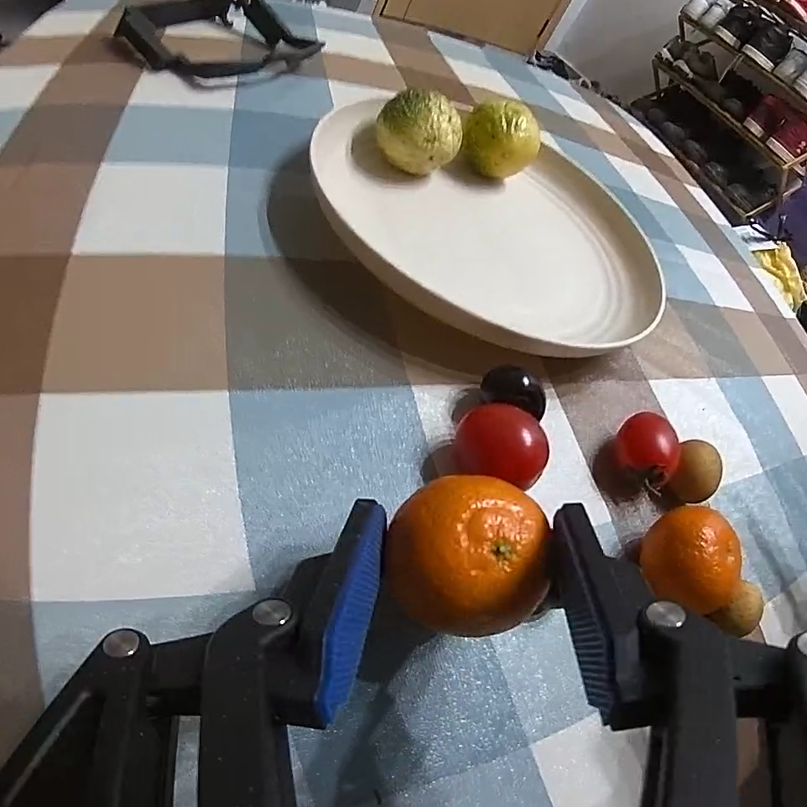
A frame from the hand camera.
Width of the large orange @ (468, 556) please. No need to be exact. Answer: around 36mm
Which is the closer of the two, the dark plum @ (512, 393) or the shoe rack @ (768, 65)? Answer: the dark plum
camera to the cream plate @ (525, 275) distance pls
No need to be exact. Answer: around 255mm
